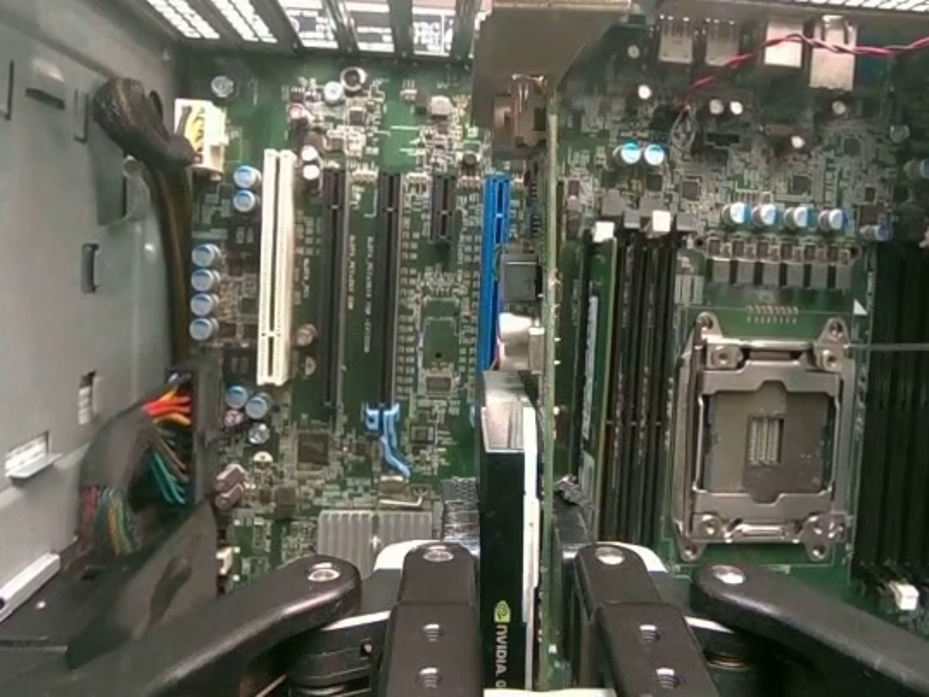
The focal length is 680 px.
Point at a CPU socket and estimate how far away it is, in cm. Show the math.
Position in the image: (764, 428)
Opposite edges: (758, 541), (766, 338)
Size in the image = √((766 − 758)² + (541 − 338)²) = 203 px
Physical size ≈ 8.4 cm
Distance = focal length × physical size ÷ size in the image = 680 × 8.4 ÷ 203 = 28.1 cm
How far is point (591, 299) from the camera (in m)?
0.259
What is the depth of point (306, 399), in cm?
26.3
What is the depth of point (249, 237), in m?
0.257
